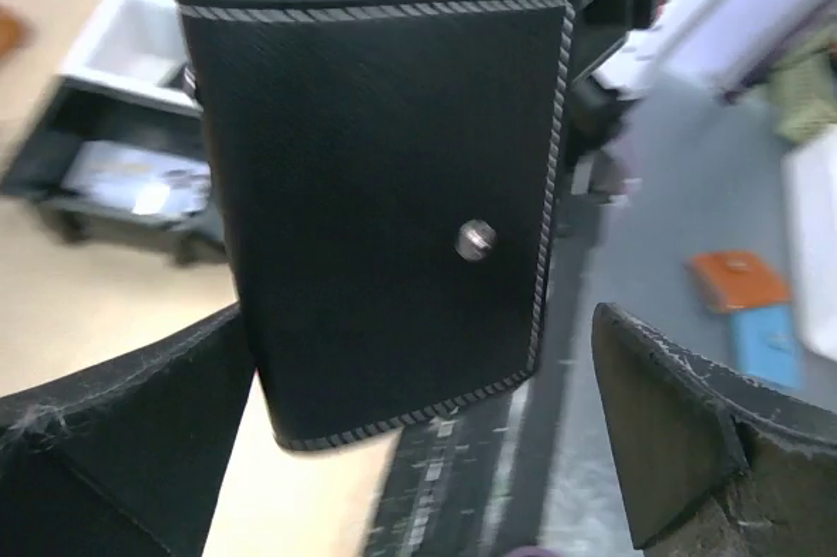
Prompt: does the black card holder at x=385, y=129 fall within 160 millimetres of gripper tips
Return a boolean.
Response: True

